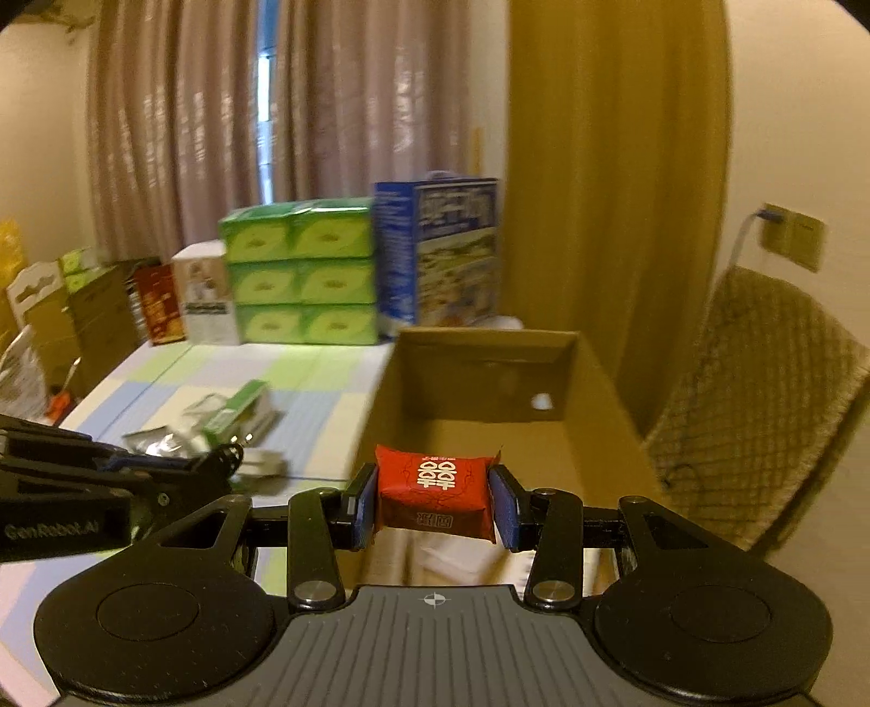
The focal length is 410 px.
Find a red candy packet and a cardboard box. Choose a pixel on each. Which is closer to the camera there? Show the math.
Red candy packet: at (436, 494), depth ≈ 12.6 cm
Cardboard box: at (436, 229), depth ≈ 60.4 cm
Compare the depths: 12.6 < 60.4
Answer: red candy packet
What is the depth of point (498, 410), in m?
0.502
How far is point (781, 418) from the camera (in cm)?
47.0
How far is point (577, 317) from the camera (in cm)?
80.3
